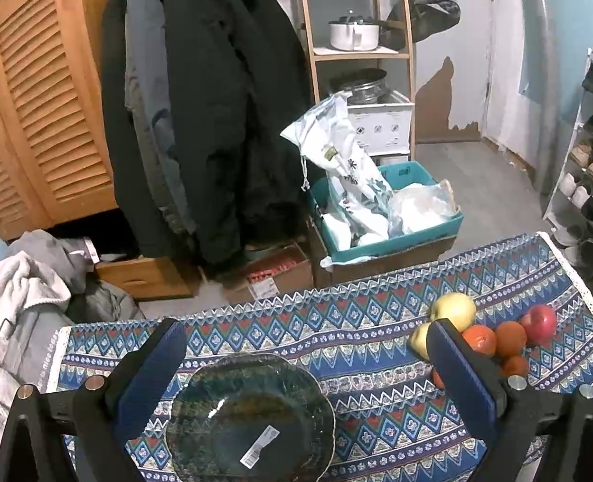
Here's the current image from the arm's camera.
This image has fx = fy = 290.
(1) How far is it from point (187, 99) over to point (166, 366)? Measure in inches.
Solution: Approximately 20 inches.
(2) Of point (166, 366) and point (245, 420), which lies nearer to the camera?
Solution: Point (166, 366).
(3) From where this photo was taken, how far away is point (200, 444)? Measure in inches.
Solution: Approximately 13 inches.
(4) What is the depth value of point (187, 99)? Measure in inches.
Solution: Approximately 19 inches.
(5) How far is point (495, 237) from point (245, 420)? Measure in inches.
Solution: Approximately 46 inches.
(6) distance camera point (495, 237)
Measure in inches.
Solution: Approximately 41 inches.
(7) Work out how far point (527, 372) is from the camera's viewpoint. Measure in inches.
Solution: Approximately 12 inches.
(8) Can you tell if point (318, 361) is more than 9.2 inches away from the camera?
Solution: Yes.
